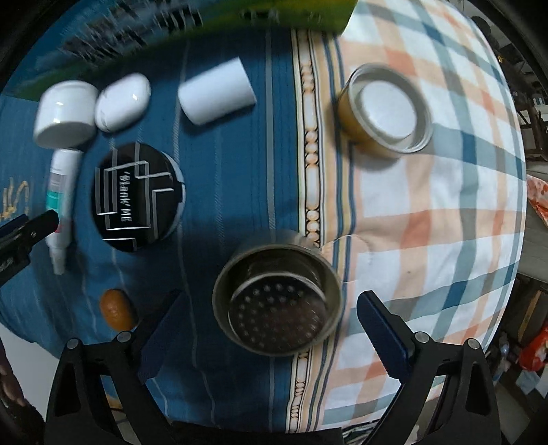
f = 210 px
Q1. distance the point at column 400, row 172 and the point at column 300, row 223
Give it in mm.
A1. The distance is about 88 mm.

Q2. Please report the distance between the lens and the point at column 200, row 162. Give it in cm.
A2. Its depth is about 13.4 cm.

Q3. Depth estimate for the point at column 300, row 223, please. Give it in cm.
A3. The camera is 14.1 cm from the point at column 300, row 223.

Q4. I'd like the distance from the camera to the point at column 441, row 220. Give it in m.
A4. Roughly 0.140 m.

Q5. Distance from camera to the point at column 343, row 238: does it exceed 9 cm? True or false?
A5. True

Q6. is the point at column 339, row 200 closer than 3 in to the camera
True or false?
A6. False

